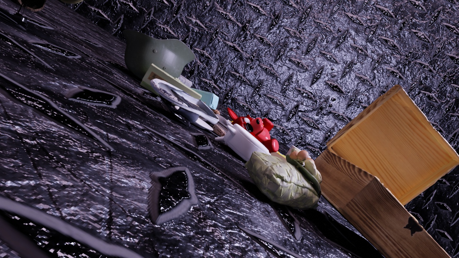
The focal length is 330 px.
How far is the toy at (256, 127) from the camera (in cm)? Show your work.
Endpoints: (227, 108), (278, 147)
Physical size ~ 23.7 cm
Apparent size = sqrt((278 - 227)**2 + (147 - 108)**2) = 64 px
Distance = focal length * physical size / apparent size = 330 * 23.7 / 64 = 122.2 cm
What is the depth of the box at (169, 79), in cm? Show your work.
Endpoints: (149, 67), (200, 99)
Physical size ~ 19.6 cm
Apparent size = sqrt((200 - 149)**2 + (99 - 67)**2) = 60 px
Distance = focal length * physical size / apparent size = 330 * 19.6 / 60 = 107.8 cm
